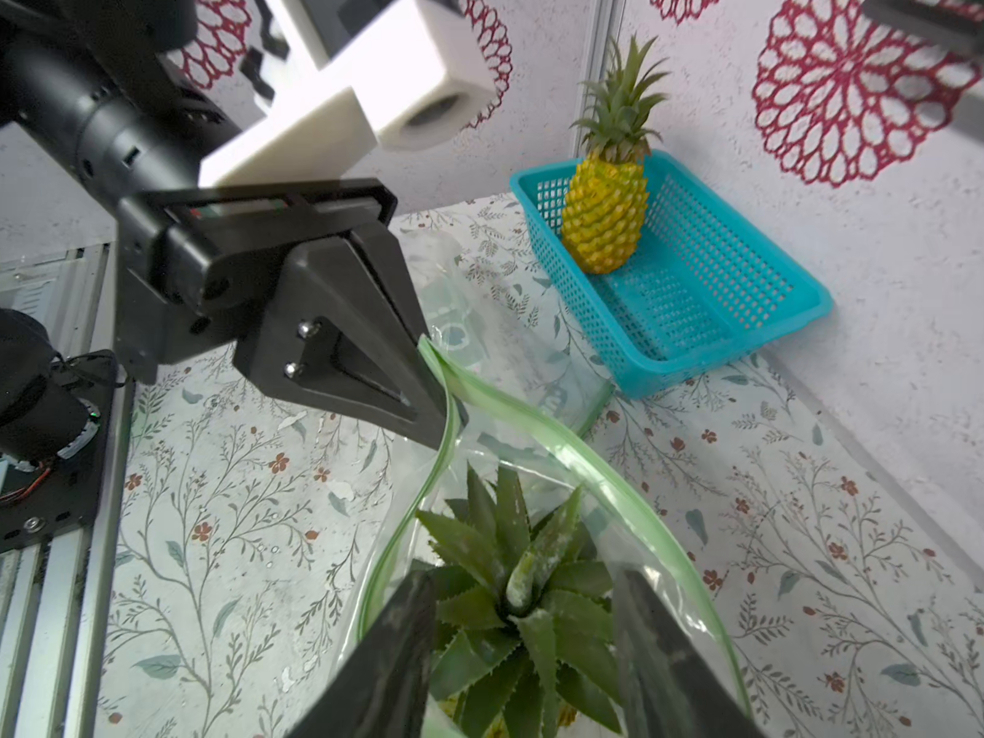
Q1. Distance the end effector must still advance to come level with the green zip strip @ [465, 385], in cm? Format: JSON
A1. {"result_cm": 7.2}

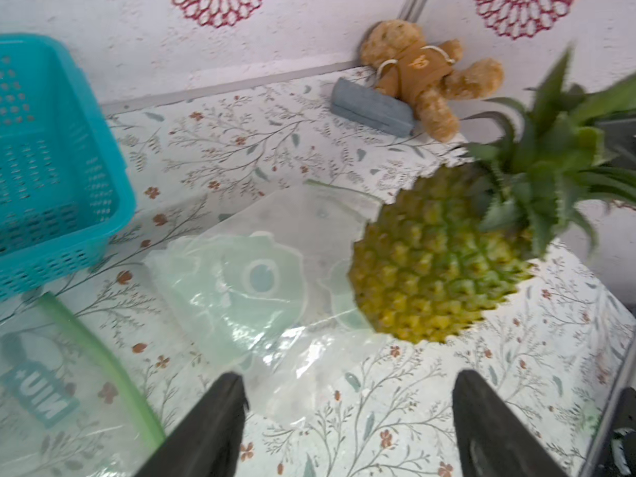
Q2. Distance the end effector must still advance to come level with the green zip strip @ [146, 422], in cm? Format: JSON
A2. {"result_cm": 12.8}

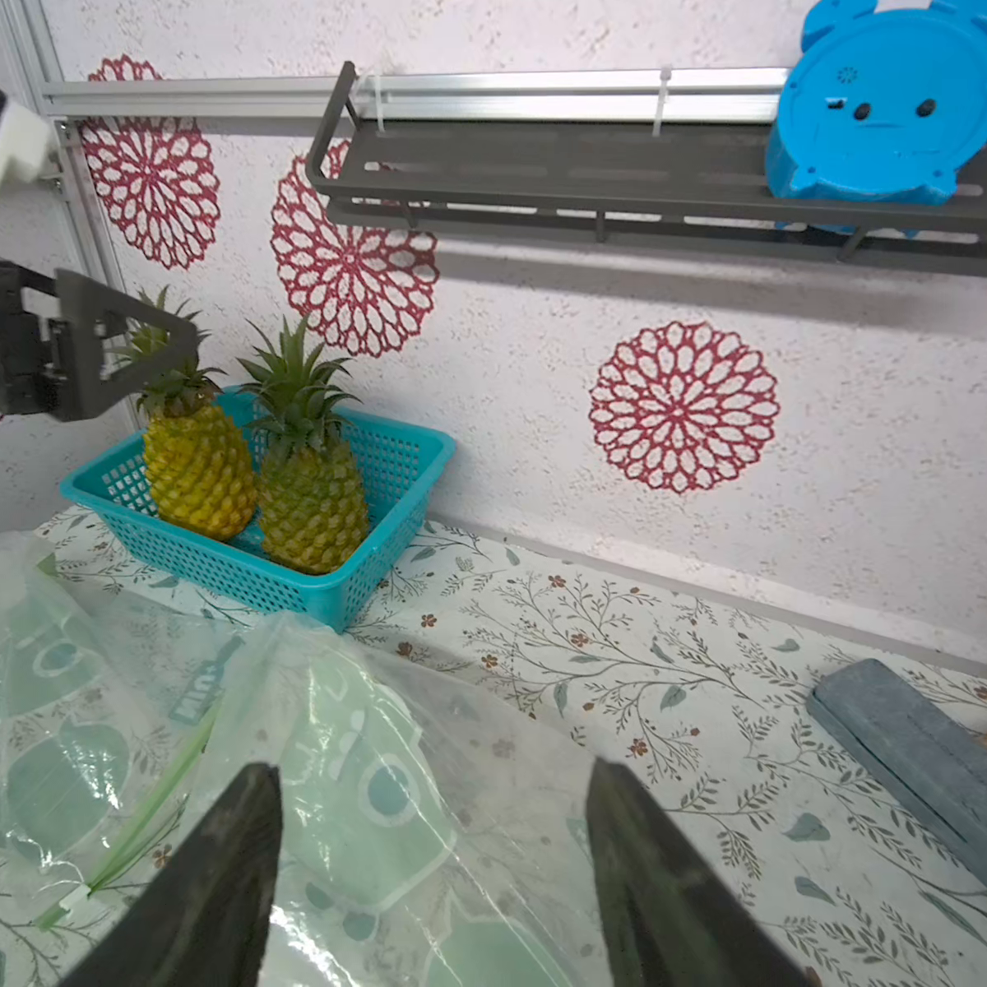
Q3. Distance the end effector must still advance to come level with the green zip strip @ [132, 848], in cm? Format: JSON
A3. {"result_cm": 17.6}

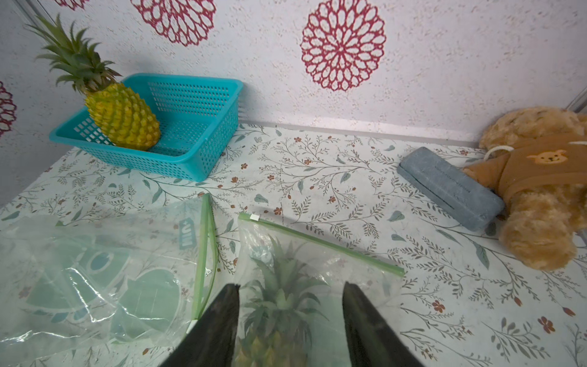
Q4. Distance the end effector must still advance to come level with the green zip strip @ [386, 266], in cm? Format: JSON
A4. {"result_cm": 16.8}

